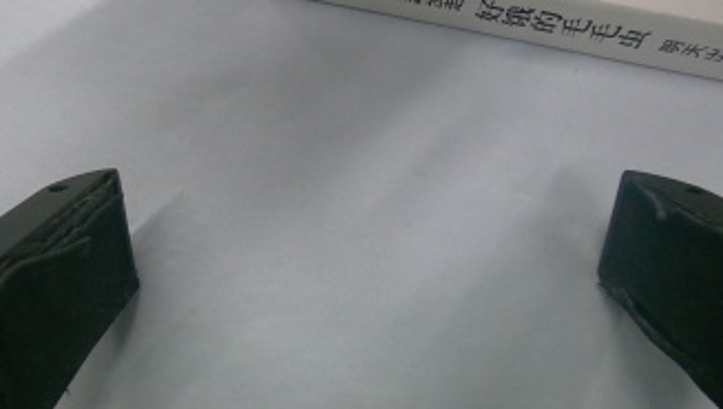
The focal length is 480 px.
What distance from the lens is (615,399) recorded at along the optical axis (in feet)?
0.303

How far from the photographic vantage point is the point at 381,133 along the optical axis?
0.110 metres

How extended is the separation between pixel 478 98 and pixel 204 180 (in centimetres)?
6.6

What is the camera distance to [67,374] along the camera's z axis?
0.064 meters

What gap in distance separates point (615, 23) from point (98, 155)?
4.75 inches

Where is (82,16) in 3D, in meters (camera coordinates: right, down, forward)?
(-0.071, -0.048, 0.117)

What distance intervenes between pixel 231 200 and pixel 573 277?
7.3 centimetres

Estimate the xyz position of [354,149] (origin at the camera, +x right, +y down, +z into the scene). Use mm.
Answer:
(-2, -12, 108)

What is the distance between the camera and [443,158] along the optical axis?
0.356 feet

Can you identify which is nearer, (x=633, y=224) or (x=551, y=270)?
(x=633, y=224)

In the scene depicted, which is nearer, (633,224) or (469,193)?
(633,224)

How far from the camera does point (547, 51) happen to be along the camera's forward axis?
0.121 meters

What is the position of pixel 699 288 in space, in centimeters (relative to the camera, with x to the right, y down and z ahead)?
(4.6, 1.1, 6.8)

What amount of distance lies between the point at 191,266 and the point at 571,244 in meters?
0.079

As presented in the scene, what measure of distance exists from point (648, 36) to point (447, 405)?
93mm

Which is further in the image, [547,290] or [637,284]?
[547,290]

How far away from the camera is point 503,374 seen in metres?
0.092

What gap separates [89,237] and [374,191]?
56 millimetres

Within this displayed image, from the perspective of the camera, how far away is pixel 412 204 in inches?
4.09

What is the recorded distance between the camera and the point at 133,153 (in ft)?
0.341

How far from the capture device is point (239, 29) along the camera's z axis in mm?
118
